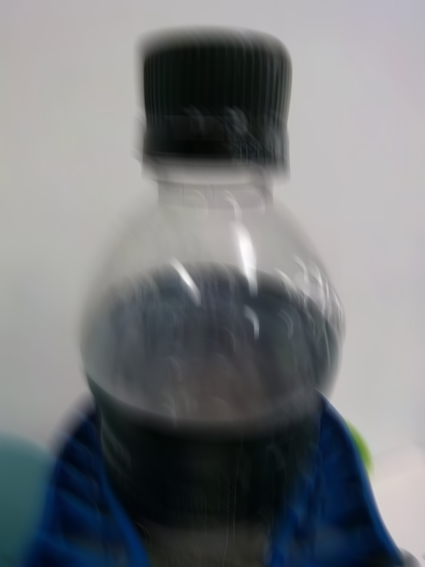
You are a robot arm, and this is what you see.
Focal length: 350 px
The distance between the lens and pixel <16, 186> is 279 millimetres.
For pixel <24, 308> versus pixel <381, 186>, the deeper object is pixel <381, 186>.
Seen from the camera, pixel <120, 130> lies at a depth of 305 millimetres.
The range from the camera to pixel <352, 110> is 429 millimetres.
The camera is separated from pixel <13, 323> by 305 millimetres.
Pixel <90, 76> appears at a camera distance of 281 millimetres.
